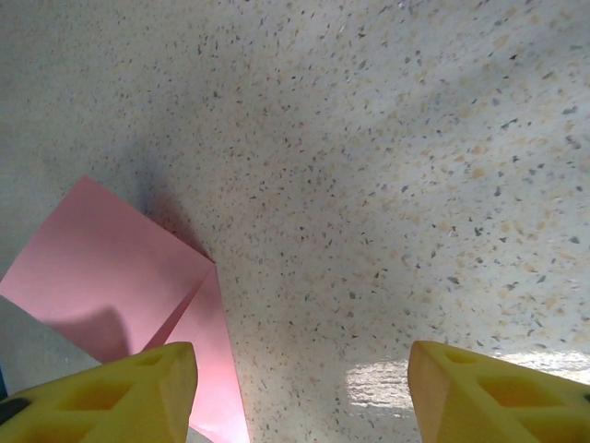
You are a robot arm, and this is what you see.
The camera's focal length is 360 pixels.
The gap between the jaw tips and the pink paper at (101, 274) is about 16 centimetres.
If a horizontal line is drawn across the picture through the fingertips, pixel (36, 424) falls below it.
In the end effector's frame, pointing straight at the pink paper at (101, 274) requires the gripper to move down.
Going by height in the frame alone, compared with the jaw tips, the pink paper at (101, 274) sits higher.
